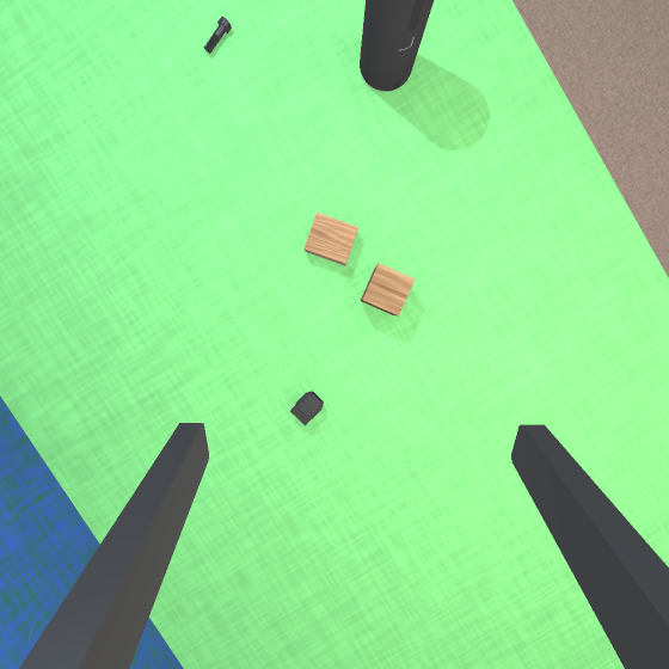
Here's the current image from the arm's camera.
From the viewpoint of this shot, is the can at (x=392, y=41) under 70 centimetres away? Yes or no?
yes
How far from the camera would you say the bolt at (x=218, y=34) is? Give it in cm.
around 37.7 centimetres
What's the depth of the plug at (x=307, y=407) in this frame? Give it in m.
around 0.388 metres
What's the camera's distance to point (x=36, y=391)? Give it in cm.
around 40.7 centimetres
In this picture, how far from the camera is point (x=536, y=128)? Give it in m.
around 0.391 metres
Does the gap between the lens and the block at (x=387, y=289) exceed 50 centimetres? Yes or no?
no
